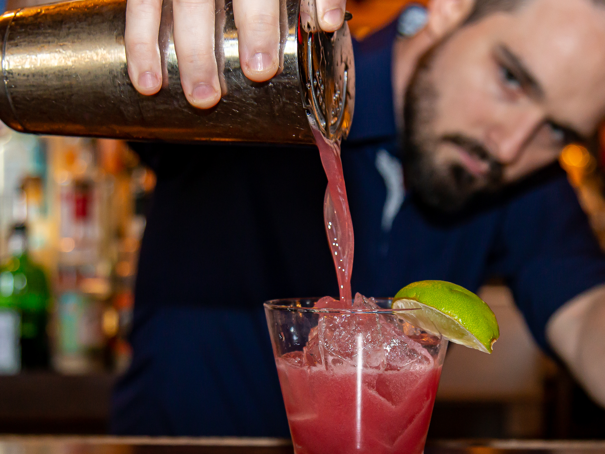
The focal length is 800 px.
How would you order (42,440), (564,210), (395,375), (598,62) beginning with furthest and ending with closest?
(564,210), (598,62), (42,440), (395,375)

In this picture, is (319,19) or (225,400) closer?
(319,19)

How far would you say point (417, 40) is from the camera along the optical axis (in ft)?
5.89

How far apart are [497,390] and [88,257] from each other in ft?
4.65

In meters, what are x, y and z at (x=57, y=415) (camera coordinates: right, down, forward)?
(-0.65, 0.50, 2.16)

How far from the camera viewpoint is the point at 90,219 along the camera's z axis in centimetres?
247

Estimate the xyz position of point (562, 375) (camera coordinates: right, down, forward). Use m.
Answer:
(0.94, 0.53, 2.83)

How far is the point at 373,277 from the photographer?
66.3 inches

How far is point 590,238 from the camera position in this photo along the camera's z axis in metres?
1.78

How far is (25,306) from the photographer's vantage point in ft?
7.76

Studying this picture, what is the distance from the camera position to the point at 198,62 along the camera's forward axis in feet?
2.59

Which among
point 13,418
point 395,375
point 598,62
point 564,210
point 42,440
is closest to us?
point 395,375

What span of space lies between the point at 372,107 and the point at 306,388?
101 cm

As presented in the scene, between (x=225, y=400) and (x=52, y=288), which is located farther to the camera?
(x=52, y=288)

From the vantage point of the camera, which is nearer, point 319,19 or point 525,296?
point 319,19

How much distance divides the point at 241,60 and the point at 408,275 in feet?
3.29

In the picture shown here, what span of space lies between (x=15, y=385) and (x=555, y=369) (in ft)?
6.21

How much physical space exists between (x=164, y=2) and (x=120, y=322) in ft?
6.02

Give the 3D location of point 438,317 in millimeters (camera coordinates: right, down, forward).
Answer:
(131, 88, 769)

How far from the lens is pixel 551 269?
5.69 feet

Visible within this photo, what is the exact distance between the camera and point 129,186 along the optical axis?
268 cm

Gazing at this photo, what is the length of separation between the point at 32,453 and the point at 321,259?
79cm

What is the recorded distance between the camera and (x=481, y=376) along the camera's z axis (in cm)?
272
